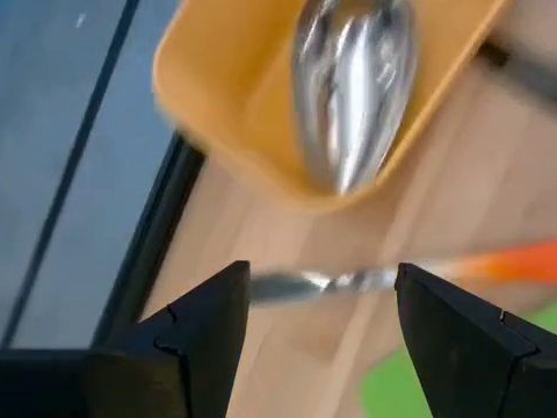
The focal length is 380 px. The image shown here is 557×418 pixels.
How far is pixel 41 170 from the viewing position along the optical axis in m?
1.681

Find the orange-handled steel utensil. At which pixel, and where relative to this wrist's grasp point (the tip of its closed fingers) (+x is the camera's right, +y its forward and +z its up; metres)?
(527, 261), offset (0.120, 0.087, -0.008)

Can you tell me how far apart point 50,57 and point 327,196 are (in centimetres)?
199.8

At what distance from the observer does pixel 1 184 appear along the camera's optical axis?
178.0cm

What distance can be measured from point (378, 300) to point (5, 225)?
6.560ft

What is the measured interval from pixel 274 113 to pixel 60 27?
1.950 meters

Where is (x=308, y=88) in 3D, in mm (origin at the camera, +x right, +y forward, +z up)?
(17, 214, 68)

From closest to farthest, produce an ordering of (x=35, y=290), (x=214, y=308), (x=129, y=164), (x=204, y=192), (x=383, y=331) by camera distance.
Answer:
1. (x=214, y=308)
2. (x=383, y=331)
3. (x=204, y=192)
4. (x=129, y=164)
5. (x=35, y=290)

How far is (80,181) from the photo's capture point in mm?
1519

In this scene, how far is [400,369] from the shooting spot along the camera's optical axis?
0.216 metres

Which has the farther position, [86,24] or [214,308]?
[86,24]

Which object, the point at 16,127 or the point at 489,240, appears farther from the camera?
the point at 16,127

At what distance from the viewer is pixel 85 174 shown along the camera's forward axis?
1510 mm

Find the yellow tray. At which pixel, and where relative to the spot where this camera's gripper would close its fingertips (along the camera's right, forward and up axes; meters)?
[259,128], offset (-0.026, 0.156, 0.077)

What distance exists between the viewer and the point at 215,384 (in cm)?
7.4

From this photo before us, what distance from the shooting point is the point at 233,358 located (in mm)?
87

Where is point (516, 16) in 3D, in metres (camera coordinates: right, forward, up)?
(0.139, 0.215, 0.112)

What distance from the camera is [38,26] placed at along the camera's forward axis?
181.0 centimetres
